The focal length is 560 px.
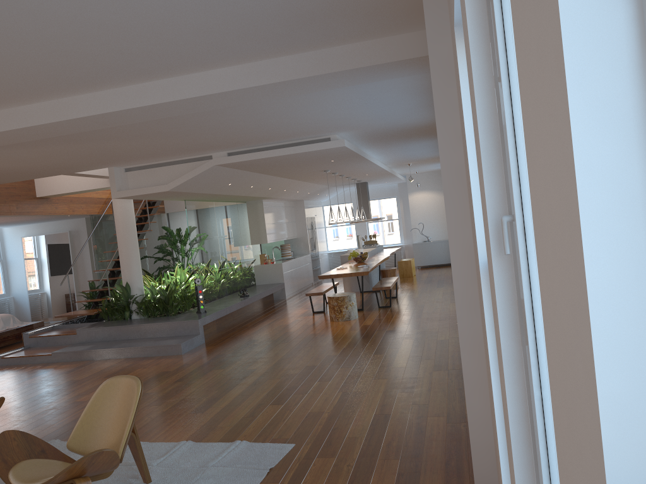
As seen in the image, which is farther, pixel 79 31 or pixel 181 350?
pixel 181 350

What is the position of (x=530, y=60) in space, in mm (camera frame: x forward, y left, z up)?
(513, -191, 166)

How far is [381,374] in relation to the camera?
18.5 feet

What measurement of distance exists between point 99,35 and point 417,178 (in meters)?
13.6

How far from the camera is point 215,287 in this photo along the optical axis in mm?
10577

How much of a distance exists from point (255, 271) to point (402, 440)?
8.99m

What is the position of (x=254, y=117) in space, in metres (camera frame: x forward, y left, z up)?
(5.59, 0.68, 1.25)

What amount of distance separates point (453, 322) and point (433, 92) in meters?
5.29

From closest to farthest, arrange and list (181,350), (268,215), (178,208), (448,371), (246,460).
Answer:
(246,460) < (448,371) < (181,350) < (268,215) < (178,208)

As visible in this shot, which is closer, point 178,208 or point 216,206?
point 216,206

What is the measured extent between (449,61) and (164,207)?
11.6 metres

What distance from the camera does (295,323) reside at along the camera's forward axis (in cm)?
916

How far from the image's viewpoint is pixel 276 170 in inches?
359

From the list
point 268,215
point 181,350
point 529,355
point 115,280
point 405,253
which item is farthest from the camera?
point 405,253

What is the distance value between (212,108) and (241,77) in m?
0.62

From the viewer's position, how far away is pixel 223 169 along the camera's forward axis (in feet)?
26.2

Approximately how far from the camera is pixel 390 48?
12.6 ft

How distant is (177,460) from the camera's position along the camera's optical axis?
13.2 feet

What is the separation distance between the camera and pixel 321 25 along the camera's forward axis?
3478 mm

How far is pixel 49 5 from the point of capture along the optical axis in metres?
2.77

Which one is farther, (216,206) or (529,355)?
(216,206)

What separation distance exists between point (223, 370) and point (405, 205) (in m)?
11.2

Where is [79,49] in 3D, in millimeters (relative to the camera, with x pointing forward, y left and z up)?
(3414, 1484, 1176)
